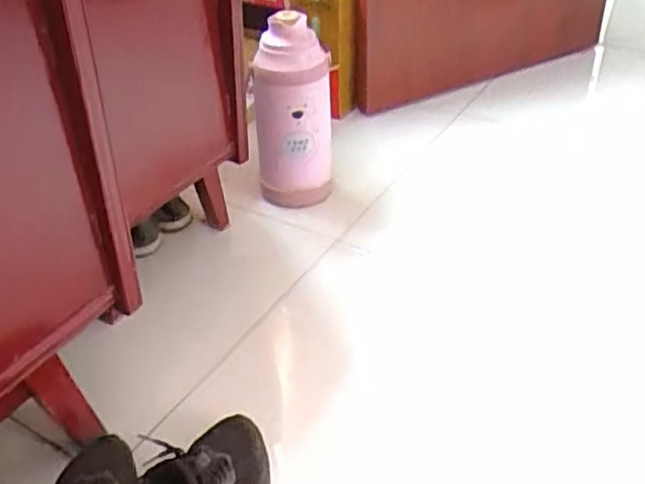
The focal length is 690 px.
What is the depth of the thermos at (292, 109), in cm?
131.1
